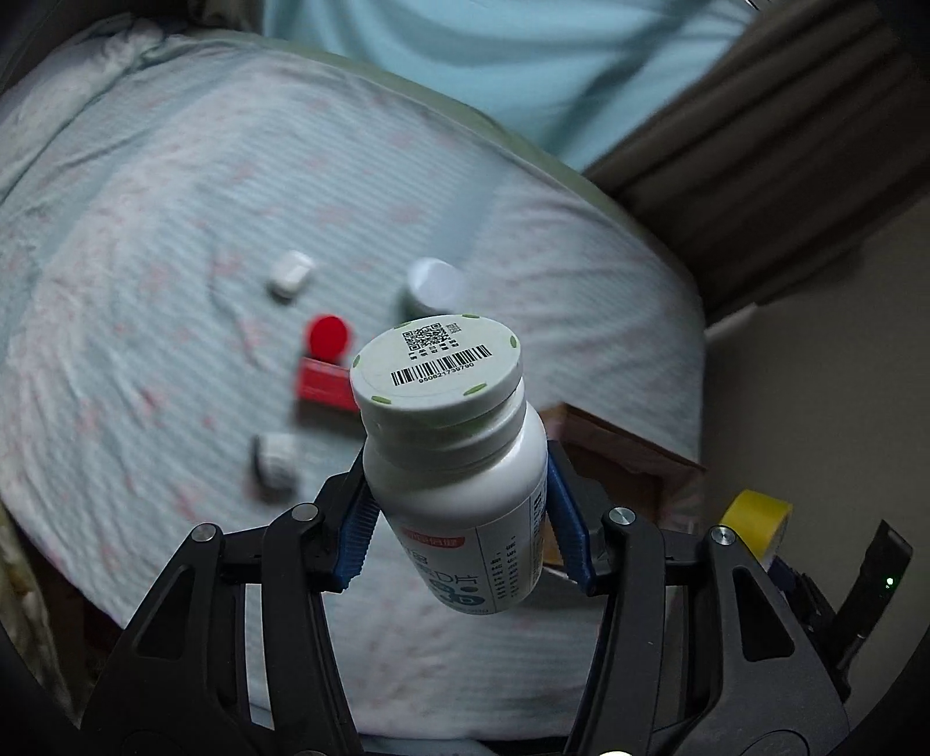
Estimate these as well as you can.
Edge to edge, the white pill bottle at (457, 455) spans five centimetres.
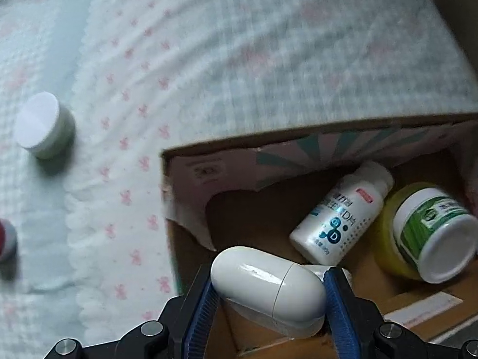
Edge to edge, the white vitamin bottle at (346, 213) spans five centimetres.
